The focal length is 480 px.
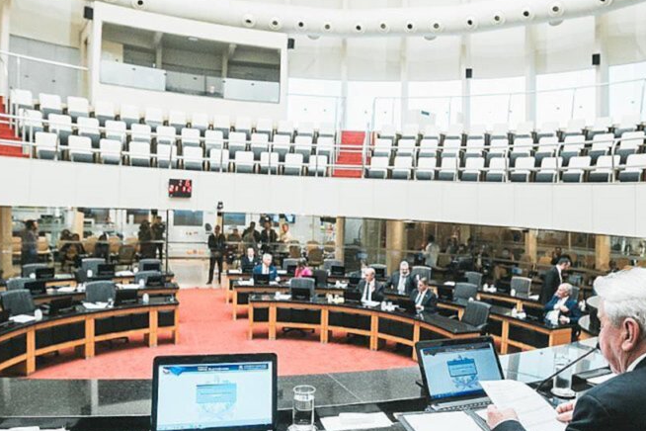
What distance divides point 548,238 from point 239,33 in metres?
11.3

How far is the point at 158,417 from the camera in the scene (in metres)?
1.99

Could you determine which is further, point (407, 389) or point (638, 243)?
point (638, 243)

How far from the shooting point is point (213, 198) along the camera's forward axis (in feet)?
38.7

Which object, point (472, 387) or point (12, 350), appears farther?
point (12, 350)

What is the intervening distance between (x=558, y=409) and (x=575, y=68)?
14639mm

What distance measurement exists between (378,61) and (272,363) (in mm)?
16261

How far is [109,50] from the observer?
623 inches

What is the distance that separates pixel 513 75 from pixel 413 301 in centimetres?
1013

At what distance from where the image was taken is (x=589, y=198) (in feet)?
26.0

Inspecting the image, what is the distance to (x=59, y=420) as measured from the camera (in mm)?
2238

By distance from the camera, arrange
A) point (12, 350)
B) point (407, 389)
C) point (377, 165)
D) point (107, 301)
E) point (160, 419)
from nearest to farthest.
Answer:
point (160, 419)
point (407, 389)
point (12, 350)
point (107, 301)
point (377, 165)

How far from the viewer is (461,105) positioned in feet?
51.4

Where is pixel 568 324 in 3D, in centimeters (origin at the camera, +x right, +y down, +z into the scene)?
(351, 156, 639)

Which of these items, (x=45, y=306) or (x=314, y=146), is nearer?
(x=45, y=306)

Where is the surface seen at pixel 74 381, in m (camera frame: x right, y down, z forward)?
(-1.35, 0.92, 2.82)

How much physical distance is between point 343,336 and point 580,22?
464 inches

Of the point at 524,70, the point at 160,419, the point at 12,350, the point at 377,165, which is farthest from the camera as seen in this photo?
the point at 524,70

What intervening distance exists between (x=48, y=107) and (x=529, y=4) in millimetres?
12525

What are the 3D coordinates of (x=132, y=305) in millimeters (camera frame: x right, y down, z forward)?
(-3030, 1490, 8227)

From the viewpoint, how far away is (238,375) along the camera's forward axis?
207cm

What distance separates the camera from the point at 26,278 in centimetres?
878

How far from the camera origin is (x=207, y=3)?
50.6 feet
